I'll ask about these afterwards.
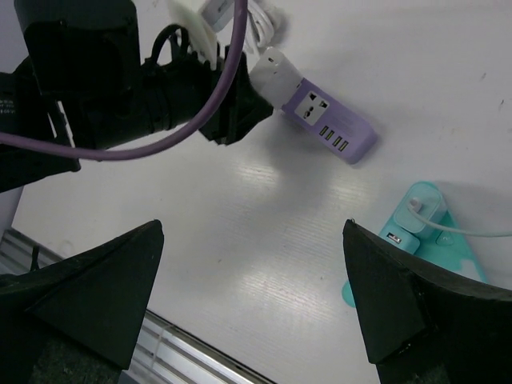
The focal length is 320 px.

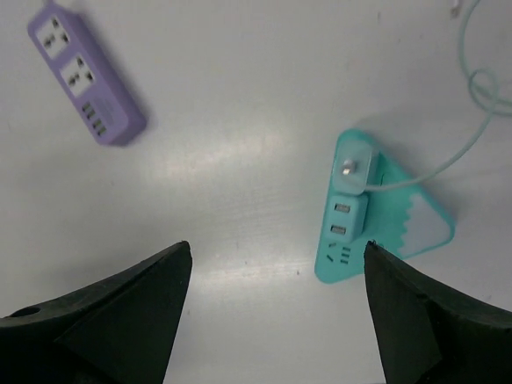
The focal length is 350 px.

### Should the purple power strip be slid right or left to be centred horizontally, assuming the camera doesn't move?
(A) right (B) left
A

